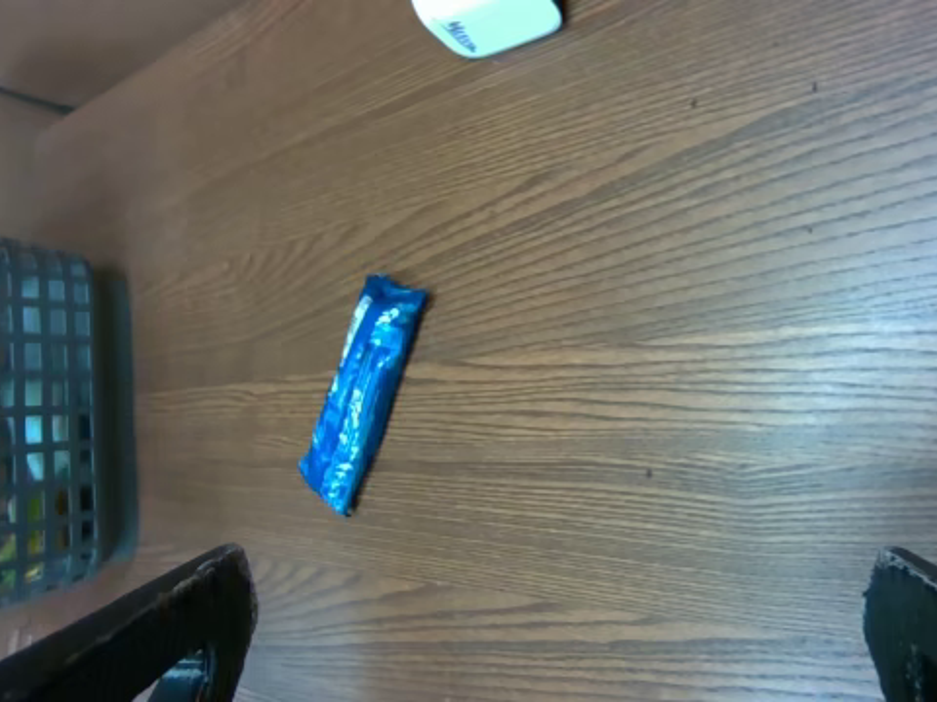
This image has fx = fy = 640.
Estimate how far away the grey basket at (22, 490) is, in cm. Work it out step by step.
True span ≈ 34.1 cm
Edges: (24, 246), (24, 599)
Span in pixels = 599 − 246 = 353 px
Distance from the camera = focal length × true span / span in pixels = 640 × 34.1 / 353 = 61.8 cm
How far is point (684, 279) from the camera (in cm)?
37.2
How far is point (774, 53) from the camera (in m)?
0.349
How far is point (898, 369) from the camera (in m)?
0.311
